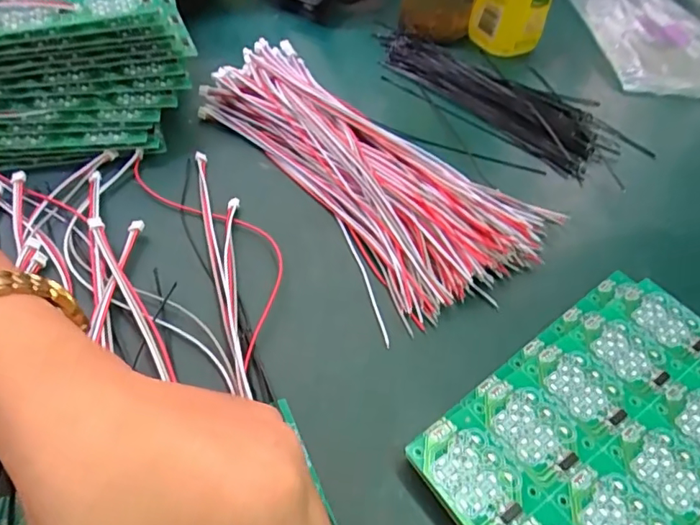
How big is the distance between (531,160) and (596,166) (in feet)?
0.180

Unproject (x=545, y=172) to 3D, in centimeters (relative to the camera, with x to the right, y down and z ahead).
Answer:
(14.9, -6.9, 40.6)

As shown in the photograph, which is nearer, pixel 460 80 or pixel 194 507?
pixel 194 507

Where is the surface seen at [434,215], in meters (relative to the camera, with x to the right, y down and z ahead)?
(0.052, -0.029, 0.327)

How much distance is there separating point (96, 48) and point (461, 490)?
0.335 metres

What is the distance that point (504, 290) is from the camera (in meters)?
0.317

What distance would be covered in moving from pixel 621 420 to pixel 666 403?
2.8cm

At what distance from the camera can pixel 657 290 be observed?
31.0 centimetres

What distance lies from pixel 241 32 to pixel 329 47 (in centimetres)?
8.6

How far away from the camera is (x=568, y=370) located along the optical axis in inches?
10.50

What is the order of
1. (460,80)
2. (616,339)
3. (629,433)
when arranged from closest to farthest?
(629,433) < (616,339) < (460,80)

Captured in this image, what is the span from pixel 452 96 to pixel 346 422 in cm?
31.3

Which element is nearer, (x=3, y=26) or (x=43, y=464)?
(x=43, y=464)

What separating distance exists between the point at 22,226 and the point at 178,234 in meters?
0.086

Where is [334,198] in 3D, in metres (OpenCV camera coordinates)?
(-0.010, -0.042, 0.349)

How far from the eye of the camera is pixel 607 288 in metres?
0.324

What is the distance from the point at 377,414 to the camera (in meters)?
0.258

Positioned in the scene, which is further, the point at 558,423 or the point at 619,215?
the point at 619,215

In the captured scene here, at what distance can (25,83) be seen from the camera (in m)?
0.340

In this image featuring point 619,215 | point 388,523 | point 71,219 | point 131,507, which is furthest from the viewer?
point 619,215

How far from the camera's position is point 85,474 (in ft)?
0.498

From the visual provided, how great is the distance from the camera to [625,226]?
1.200 feet

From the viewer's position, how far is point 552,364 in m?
0.268
